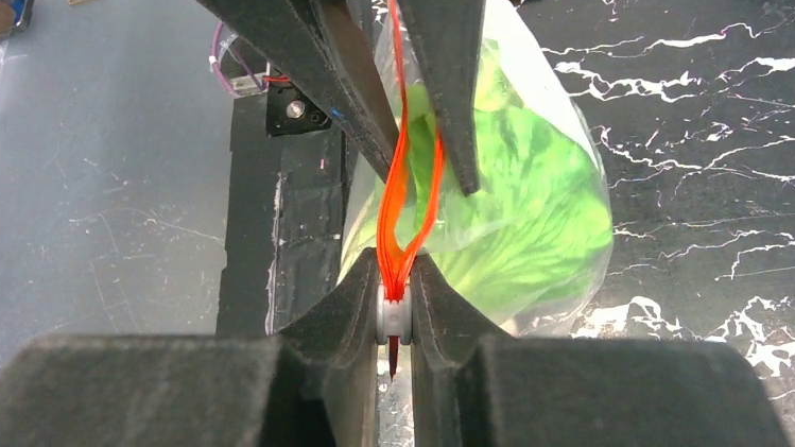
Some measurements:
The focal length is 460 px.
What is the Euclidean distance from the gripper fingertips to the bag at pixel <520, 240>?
About 5.8 centimeters straight-line.

